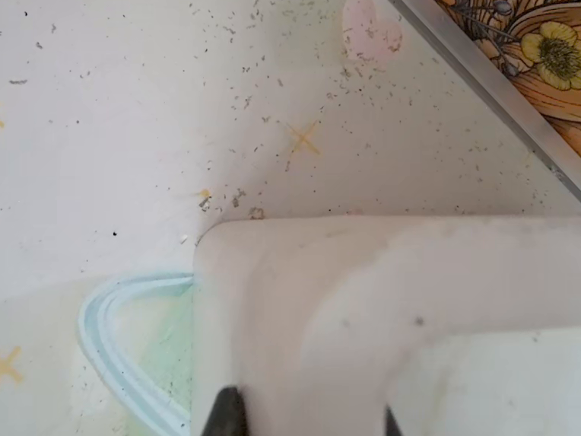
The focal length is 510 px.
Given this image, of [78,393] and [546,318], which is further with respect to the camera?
[78,393]

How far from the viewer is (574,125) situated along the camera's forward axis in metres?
0.380

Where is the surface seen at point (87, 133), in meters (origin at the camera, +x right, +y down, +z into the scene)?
(-0.124, -0.050, 0.315)

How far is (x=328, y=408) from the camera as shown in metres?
0.082

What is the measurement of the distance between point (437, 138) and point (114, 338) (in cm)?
24.7

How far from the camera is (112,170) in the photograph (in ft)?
1.041

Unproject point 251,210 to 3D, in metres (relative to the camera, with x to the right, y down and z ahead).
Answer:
(-0.025, -0.007, 0.334)

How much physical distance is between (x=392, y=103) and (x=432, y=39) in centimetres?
6.1

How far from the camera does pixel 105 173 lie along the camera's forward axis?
31.6cm

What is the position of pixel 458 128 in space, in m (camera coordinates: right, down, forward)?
(0.126, -0.064, 0.372)

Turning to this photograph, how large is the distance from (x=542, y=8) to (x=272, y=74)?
7.39 inches

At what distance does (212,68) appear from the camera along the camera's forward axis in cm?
33.3

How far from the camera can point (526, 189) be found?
38.3cm

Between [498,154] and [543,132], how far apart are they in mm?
46

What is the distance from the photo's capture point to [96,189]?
31.5 cm

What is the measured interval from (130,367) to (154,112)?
0.467 ft

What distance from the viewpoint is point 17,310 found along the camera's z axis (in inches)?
11.99

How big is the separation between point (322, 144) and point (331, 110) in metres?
0.024

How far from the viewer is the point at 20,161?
1.009ft
